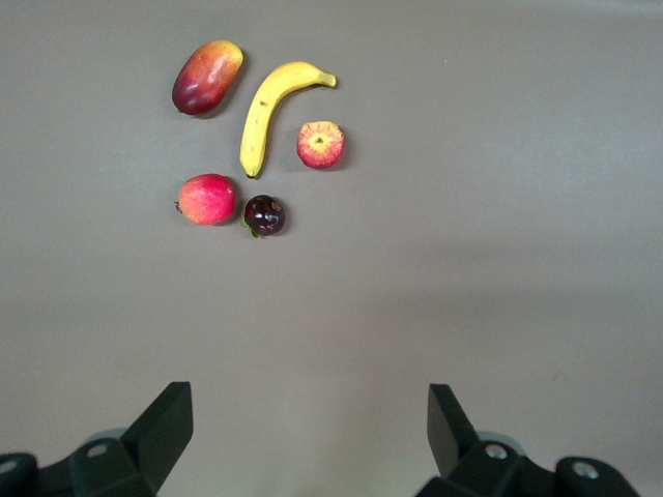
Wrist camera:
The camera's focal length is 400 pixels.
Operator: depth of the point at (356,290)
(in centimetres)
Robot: About 64.1 cm.
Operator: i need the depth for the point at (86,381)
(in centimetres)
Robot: About 67.6 cm.
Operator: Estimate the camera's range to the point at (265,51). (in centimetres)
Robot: About 59.7 cm.
